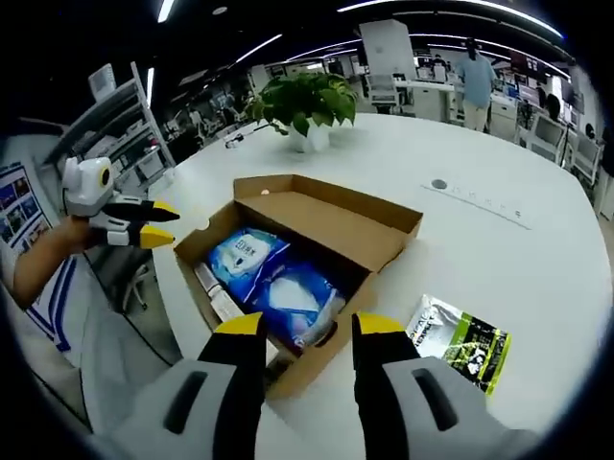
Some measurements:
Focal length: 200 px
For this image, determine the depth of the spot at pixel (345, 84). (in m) 0.543 meters
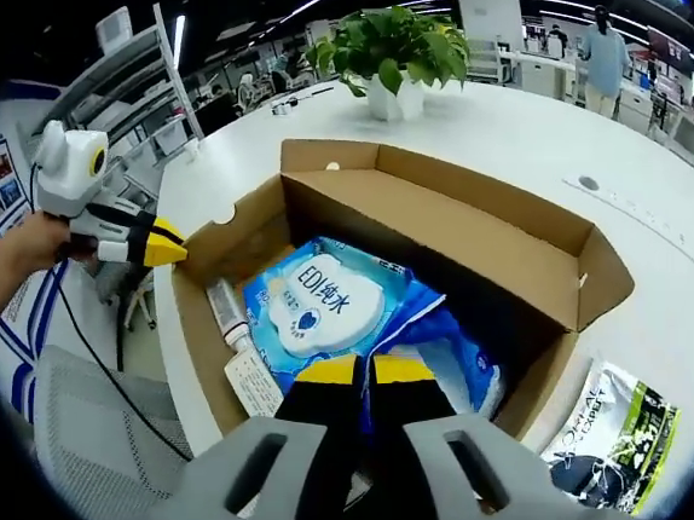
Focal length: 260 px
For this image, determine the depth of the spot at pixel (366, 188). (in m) 0.243 meters
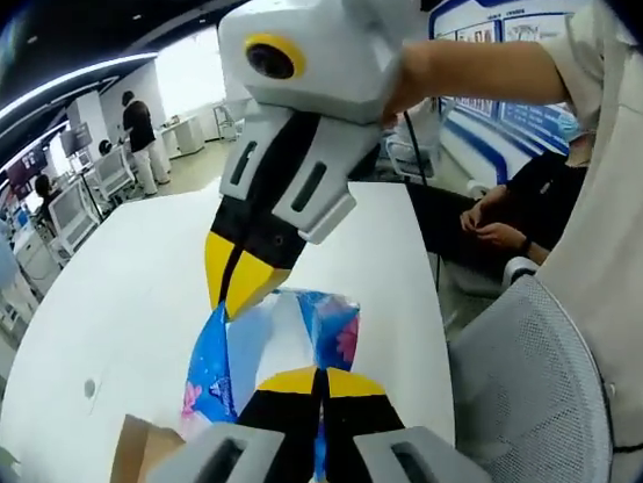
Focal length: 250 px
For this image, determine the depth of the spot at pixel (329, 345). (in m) 0.131 meters
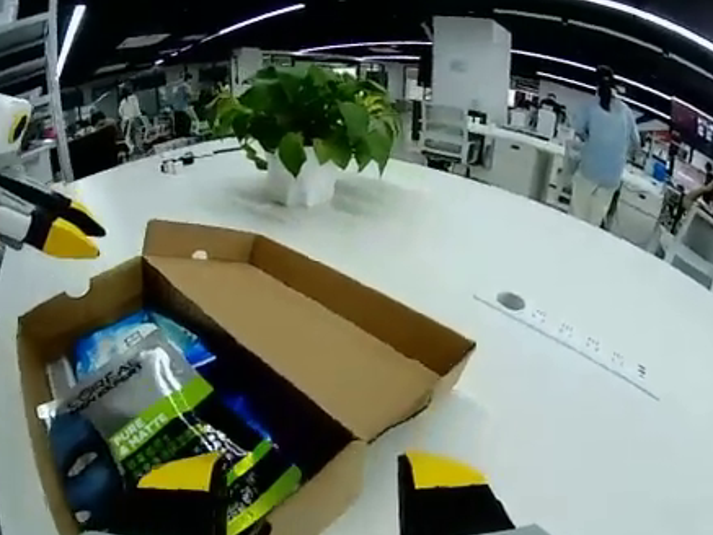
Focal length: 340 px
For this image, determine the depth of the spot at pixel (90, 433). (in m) 0.144 meters
